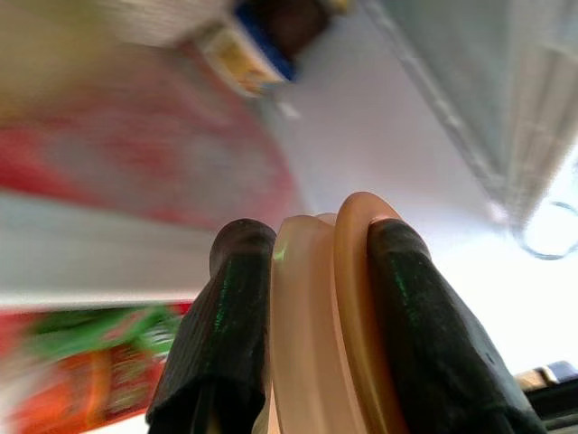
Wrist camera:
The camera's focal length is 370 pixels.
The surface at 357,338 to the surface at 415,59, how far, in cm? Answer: 40 centimeters
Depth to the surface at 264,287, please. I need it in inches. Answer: 3 inches
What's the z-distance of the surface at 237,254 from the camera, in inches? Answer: 3 inches
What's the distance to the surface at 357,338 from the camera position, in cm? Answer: 6 centimeters
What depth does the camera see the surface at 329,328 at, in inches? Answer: 3 inches
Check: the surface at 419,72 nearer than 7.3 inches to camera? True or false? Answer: False
